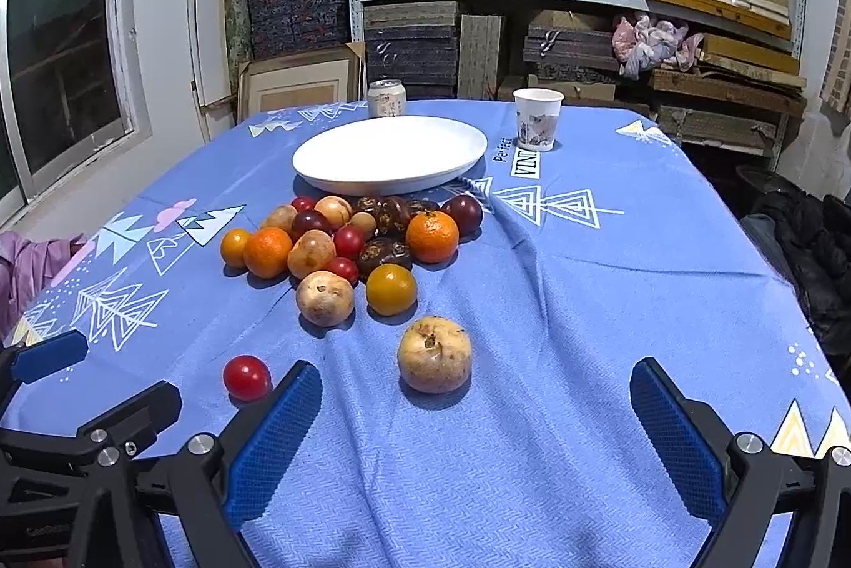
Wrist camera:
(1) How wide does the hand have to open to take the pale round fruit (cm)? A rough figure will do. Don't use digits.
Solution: four centimetres
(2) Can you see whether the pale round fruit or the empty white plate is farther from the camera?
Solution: the empty white plate
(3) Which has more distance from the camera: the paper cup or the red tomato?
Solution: the paper cup
